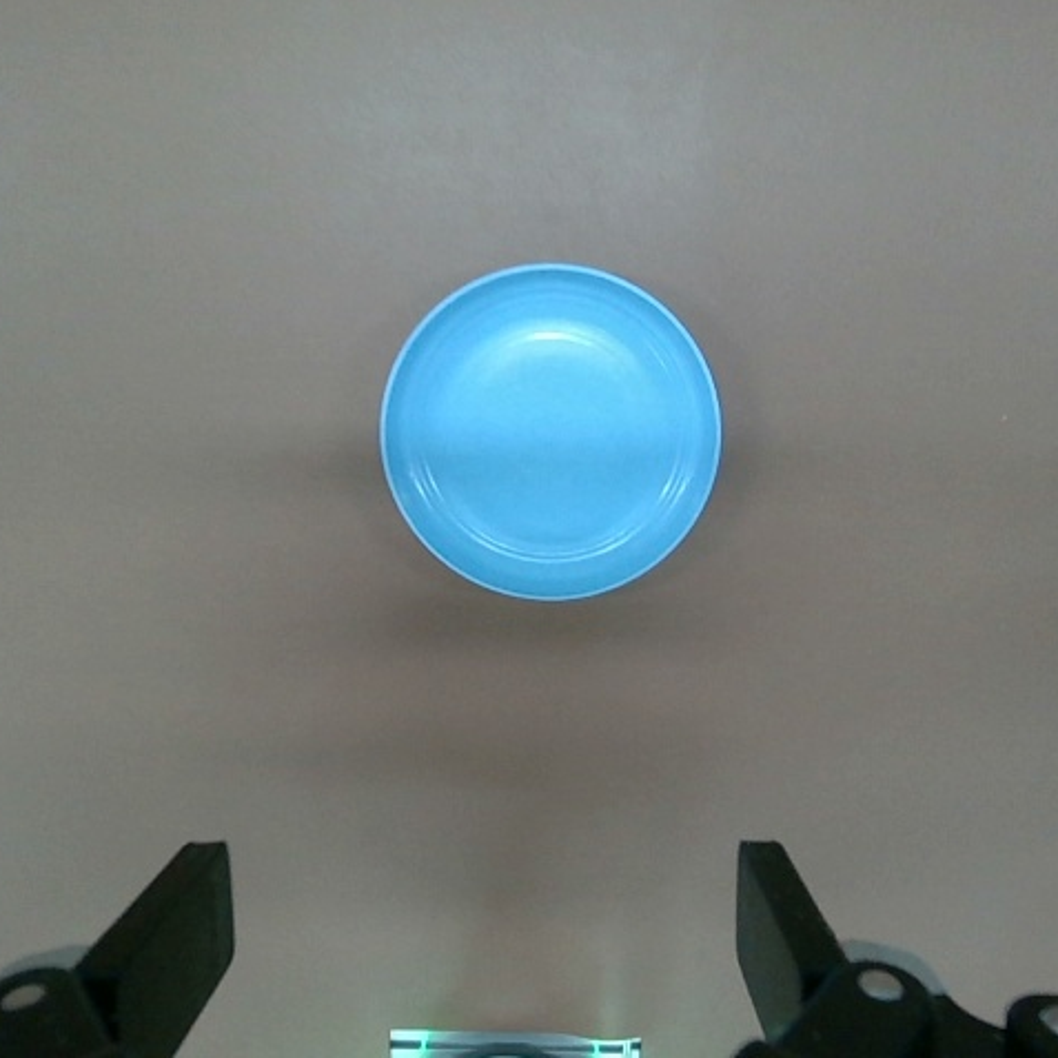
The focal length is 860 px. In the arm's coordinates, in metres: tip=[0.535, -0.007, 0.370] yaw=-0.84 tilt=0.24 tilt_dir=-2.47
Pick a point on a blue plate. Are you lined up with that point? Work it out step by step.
Blue plate: pixel (553, 429)
Going straight down, the gripper lands at: (531, 439)
Gap right in the picture ≈ 0.013 m
Gap up in the picture ≈ 0.006 m
Picture right, in the arm's axes = (cos(yaw), sin(yaw)) = (cos(-0.84), sin(-0.84)) = (0.667, -0.745)
Picture up, in the arm's axes = (-sin(yaw), cos(yaw)) = (0.745, 0.667)
Move = gap right × picture right + gap up × picture up = 0.013 × (0.667, -0.745) + 0.006 × (0.745, 0.667) = (0.013, -0.006) m
New position = tip + move = (0.535, -0.007) + (0.013, -0.006) = (0.548, -0.013) m
Length of the move = √(0.013² + (-0.006)²) = 0.014 m
Lined up (within 0.02 m)? 0.014 < 0.02, so yes
